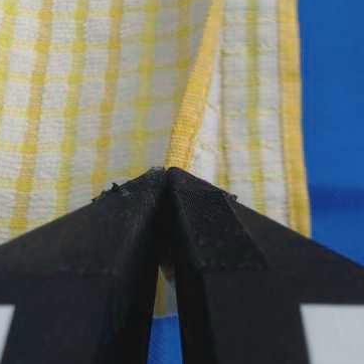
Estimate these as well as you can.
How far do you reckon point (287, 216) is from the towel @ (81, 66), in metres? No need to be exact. Approximately 0.08 metres.
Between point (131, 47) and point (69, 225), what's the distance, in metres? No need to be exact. Around 0.12 metres.
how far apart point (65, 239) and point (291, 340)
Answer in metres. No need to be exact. Estimated: 0.04 metres.
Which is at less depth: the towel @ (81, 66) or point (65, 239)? Closer: point (65, 239)
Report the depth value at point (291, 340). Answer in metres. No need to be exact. Its depth is about 0.08 metres.
